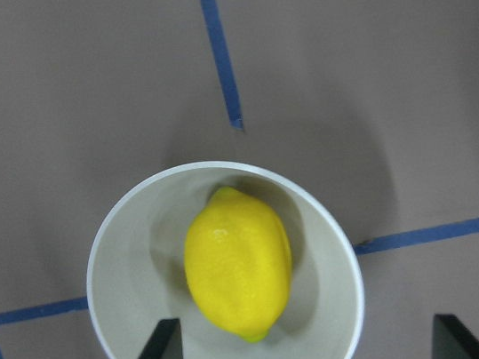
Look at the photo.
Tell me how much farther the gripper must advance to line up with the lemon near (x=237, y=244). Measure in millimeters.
77 millimeters along the approach axis.
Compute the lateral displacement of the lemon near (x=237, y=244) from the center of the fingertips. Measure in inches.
From here, 1.3 inches to the left.
